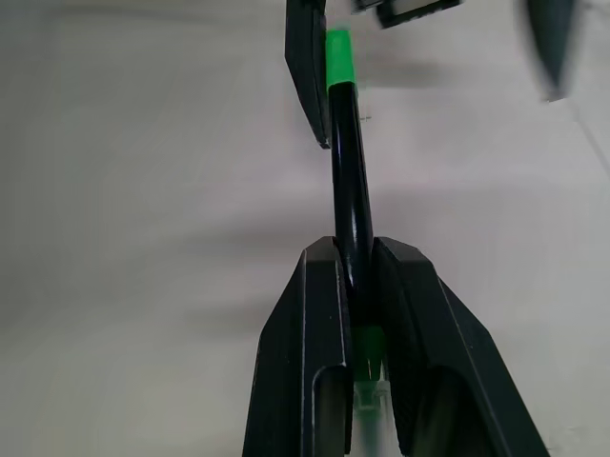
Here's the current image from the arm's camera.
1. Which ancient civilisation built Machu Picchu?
Machu Picchu was built by the Inca civilisation in the 15th century.
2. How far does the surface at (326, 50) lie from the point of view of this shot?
138 mm.
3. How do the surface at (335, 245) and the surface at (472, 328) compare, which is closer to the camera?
The surface at (472, 328).
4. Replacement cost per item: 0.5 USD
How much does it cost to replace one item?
Replacing one item costs 0.5 USD.
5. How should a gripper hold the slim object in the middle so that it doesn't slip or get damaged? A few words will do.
Firmly but gently, around its barrel.
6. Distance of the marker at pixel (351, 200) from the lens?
97 mm.
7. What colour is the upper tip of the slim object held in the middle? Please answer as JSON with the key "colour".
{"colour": "green"}
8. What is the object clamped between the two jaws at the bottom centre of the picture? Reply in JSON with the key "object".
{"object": "marker or pen"}
